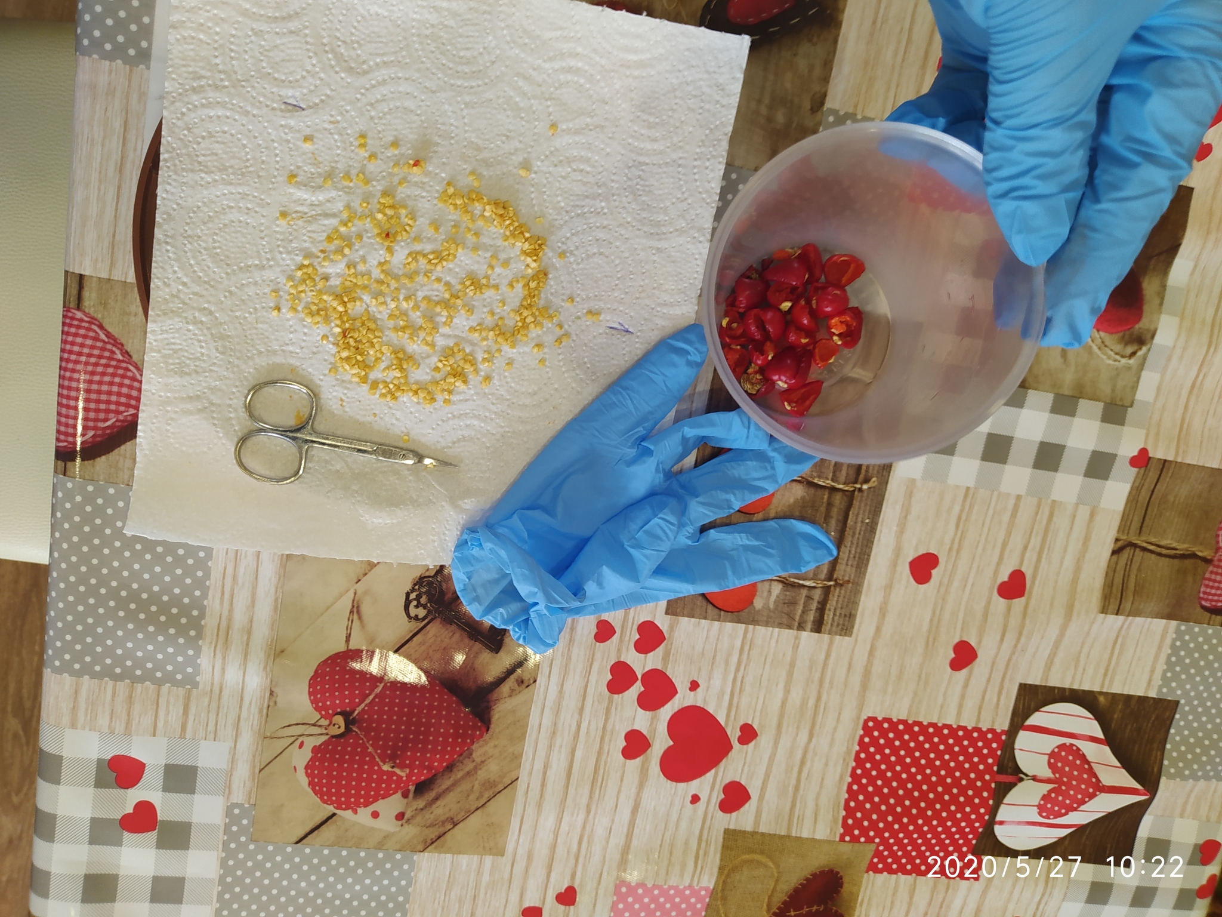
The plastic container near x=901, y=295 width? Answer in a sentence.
The plastic container near x=901, y=295 measures 12.2 centimetres across.
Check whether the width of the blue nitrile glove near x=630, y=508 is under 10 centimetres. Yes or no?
Yes.
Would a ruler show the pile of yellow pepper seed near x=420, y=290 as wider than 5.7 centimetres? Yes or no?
Yes.
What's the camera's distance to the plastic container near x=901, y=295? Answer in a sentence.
The camera sees the plastic container near x=901, y=295 at a depth of 35.3 centimetres.
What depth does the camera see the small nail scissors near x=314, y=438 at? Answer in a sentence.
Relative to the camera, the small nail scissors near x=314, y=438 sits at a depth of 33.1 centimetres.
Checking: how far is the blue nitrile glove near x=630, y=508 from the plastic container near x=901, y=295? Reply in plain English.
Straight-line distance, the blue nitrile glove near x=630, y=508 to the plastic container near x=901, y=295: 14.0 centimetres.
